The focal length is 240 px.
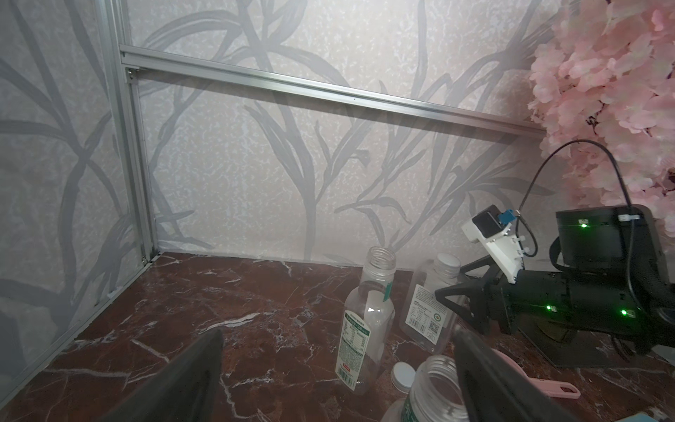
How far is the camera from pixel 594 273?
259mm

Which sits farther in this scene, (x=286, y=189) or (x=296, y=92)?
(x=286, y=189)

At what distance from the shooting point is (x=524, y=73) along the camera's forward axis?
0.544 metres

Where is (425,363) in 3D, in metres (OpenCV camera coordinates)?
(0.067, 0.106, 0.175)

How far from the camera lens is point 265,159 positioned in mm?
552

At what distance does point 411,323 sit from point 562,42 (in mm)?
558

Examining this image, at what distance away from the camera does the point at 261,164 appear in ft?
1.821

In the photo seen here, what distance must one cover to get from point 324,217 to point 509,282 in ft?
1.344

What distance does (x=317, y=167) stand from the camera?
1.880 ft

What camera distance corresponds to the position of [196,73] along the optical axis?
0.451 metres

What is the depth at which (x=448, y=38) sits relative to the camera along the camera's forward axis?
0.506 m

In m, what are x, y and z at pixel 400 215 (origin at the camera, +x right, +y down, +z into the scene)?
(0.175, 0.014, 0.642)

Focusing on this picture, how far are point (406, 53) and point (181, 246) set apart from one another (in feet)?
2.250

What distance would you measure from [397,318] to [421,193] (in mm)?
303

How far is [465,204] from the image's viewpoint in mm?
650

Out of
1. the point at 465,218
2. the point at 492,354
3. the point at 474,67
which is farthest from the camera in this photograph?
the point at 465,218

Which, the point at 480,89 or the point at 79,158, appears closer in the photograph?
the point at 79,158
